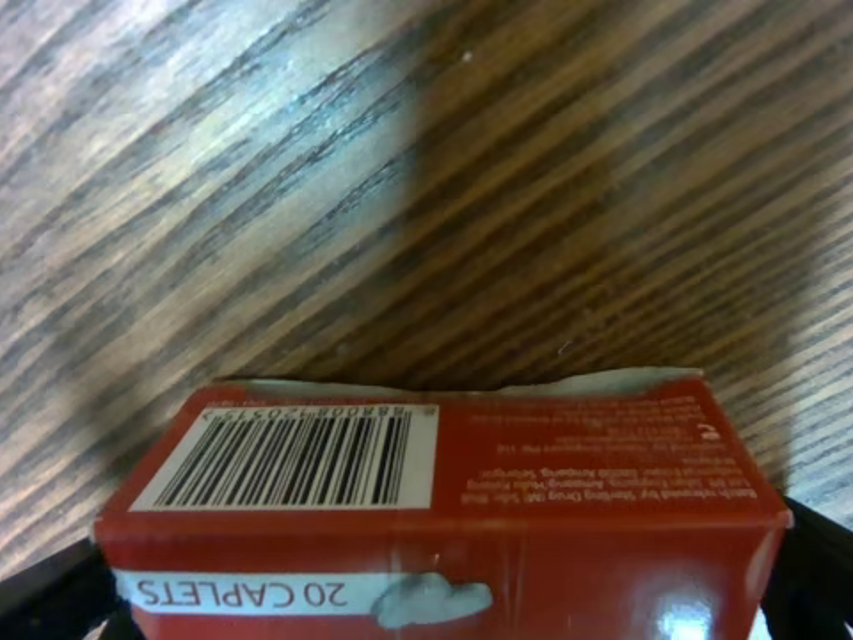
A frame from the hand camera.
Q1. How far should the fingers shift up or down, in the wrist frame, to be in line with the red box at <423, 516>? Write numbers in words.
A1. Up by twenty-eight millimetres.

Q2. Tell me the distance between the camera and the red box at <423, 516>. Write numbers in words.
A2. Fifty-nine millimetres.

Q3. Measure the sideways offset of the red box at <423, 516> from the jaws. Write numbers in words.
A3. Left by four millimetres.

